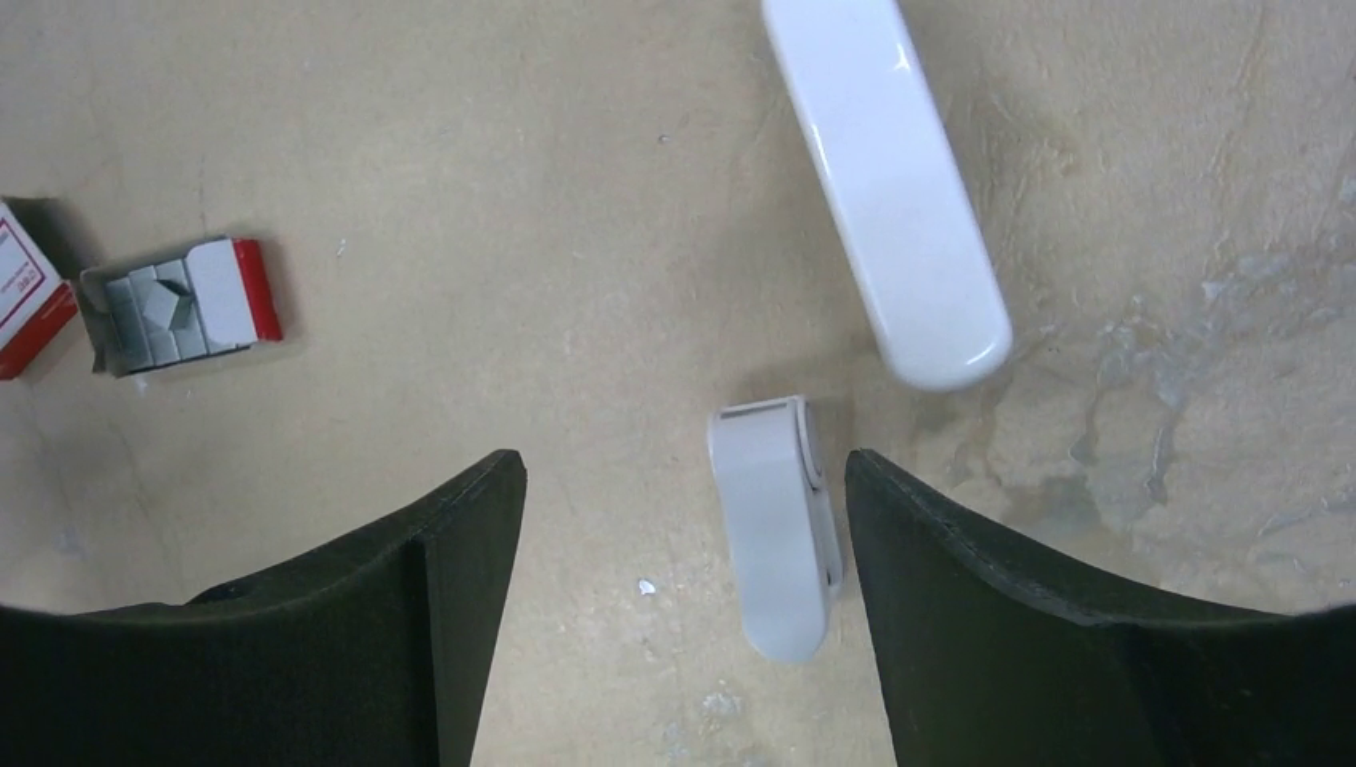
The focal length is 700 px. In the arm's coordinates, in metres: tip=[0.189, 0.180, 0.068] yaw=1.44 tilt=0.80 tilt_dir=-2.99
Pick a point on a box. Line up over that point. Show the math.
Box: pixel (35, 291)
Going straight down, the gripper lands at: (719, 437)
Gap right in the image ≈ -0.253 m
Gap up in the image ≈ 0.040 m
Image right, in the arm's axes = (cos(yaw), sin(yaw)) = (cos(1.44), sin(1.44)) = (0.130, 0.991)
Image up, in the arm's axes = (-sin(yaw), cos(yaw)) = (-0.991, 0.130)
Move = gap right × image right + gap up × image up = -0.253 × (0.130, 0.991) + 0.040 × (-0.991, 0.130) = (-0.073, -0.246) m
Goal = tip + move = (0.189, 0.180) + (-0.073, -0.246) = (0.116, -0.066) m
Length of the move = √((-0.073)² + (-0.246)²) = 0.257 m
Already lined up (within 0.02 m)? 0.257 ≥ 0.02, so no
